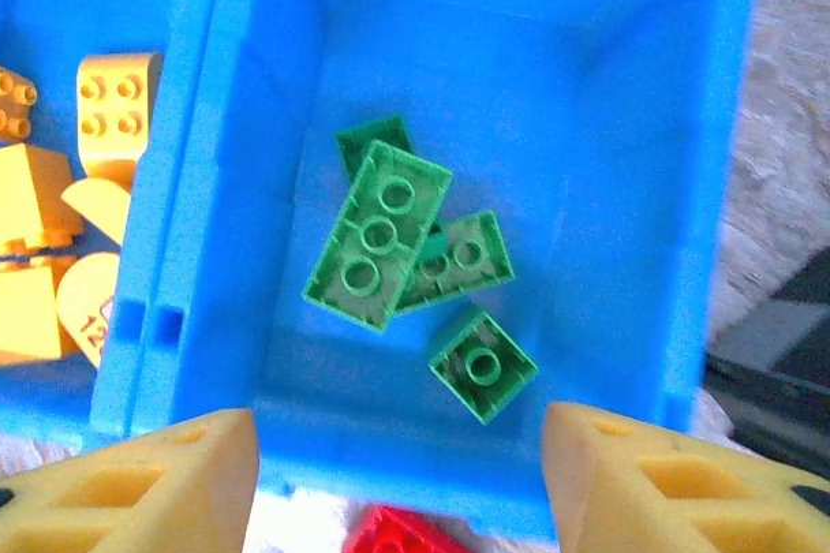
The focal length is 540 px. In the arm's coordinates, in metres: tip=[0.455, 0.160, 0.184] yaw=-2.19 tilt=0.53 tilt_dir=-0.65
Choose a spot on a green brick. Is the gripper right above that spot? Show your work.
Green brick: at (358, 280)
Going straight down, the gripper lands at: (394, 336)
Gap right in the picture ≈ -0.013 m
Gap up in the picture ≈ 0.027 m
Picture right, in the arm's axes = (cos(yaw), sin(yaw)) = (cos(-2.19), sin(-2.19)) = (-0.580, -0.814)
Picture up, in the arm's axes = (-sin(yaw), cos(yaw)) = (0.814, -0.580)
Move = gap right × picture right + gap up × picture up = -0.013 × (-0.580, -0.814) + 0.027 × (0.814, -0.580) = (0.030, -0.005) m
Target = tip + move = (0.455, 0.160) + (0.030, -0.005) = (0.485, 0.155) m
Distance to move = √(0.030² + (-0.005)²) = 0.030 m
Lined up (within 0.02 m)? 0.030 ≥ 0.02, so no
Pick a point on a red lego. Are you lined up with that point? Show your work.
Red lego: at (385, 533)
Going straight down, the gripper lands at: (394, 336)
Gap right in the picture ≈ -0.006 m
Gap up in the picture ≈ -0.084 m
Picture right, in the arm's axes = (cos(yaw), sin(yaw)) = (cos(-2.19), sin(-2.19)) = (-0.580, -0.814)
Picture up, in the arm's axes = (-sin(yaw), cos(yaw)) = (0.814, -0.580)
Move = gap right × picture right + gap up × picture up = -0.006 × (-0.580, -0.814) + (-0.084) × (0.814, -0.580) = (-0.065, 0.054) m
Target = tip + move = (0.455, 0.160) + (-0.065, 0.054) = (0.390, 0.214) m
Distance to move = √((-0.065)² + 0.054²) = 0.085 m
Lined up (within 0.02 m)? 0.085 ≥ 0.02, so no
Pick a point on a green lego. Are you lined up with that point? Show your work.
Green lego: at (473, 355)
Going straight down, the gripper lands at: (394, 336)
Gap right in the picture ≈ 0.031 m
Gap up in the picture ≈ -0.004 m
Picture right, in the arm's axes = (cos(yaw), sin(yaw)) = (cos(-2.19), sin(-2.19)) = (-0.580, -0.814)
Picture up, in the arm's axes = (-sin(yaw), cos(yaw)) = (0.814, -0.580)
Move = gap right × picture right + gap up × picture up = 0.031 × (-0.580, -0.814) + (-0.004) × (0.814, -0.580) = (-0.021, -0.023) m
Target = tip + move = (0.455, 0.160) + (-0.021, -0.023) = (0.434, 0.137) m
Distance to move = √((-0.021)² + (-0.023)²) = 0.031 m
Lined up (within 0.02 m)? 0.031 ≥ 0.02, so no
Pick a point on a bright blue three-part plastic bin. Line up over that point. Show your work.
Bright blue three-part plastic bin: at (552, 45)
Going straight down, the gripper lands at: (394, 336)
Gap right in the picture ≈ 0.079 m
Gap up in the picture ≈ 0.139 m
Picture right, in the arm's axes = (cos(yaw), sin(yaw)) = (cos(-2.19), sin(-2.19)) = (-0.580, -0.814)
Picture up, in the arm's axes = (-sin(yaw), cos(yaw)) = (0.814, -0.580)
Move = gap right × picture right + gap up × picture up = 0.079 × (-0.580, -0.814) + 0.139 × (0.814, -0.580) = (0.067, -0.145) m
Target = tip + move = (0.455, 0.160) + (0.067, -0.145) = (0.522, 0.015) m
Distance to move = √(0.067² + (-0.145)²) = 0.160 m
Lined up before the move (within 0.02 m)? 0.160 ≥ 0.02, so no
